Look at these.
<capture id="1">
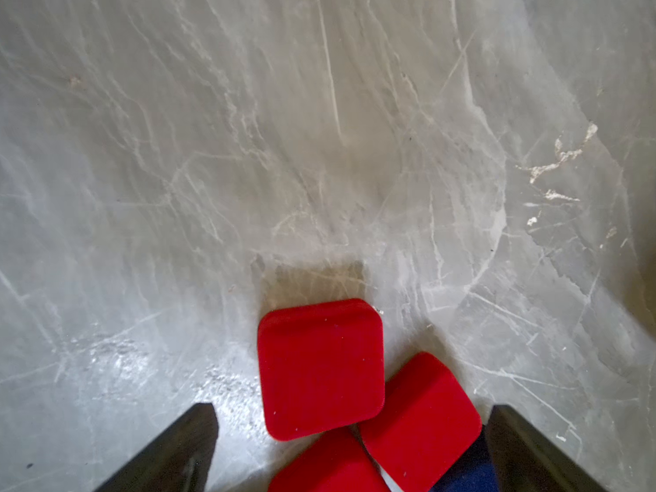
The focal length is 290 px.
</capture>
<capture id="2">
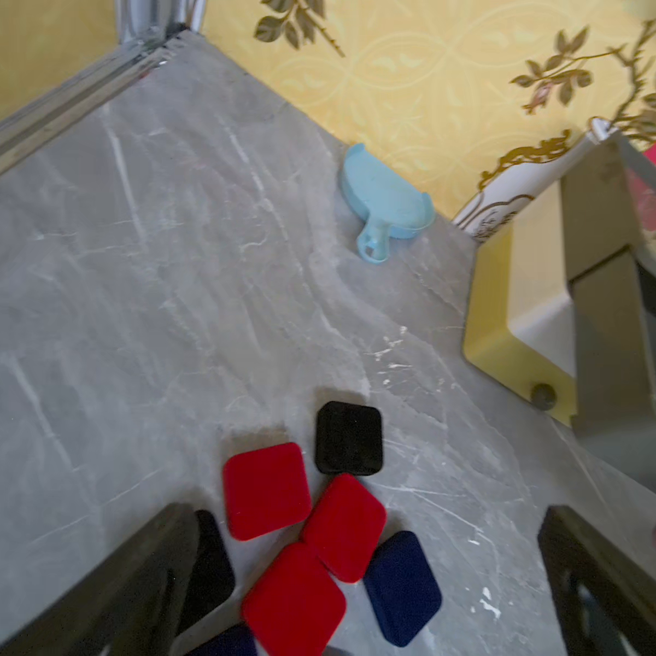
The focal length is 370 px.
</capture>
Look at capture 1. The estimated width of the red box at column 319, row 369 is 58 mm.
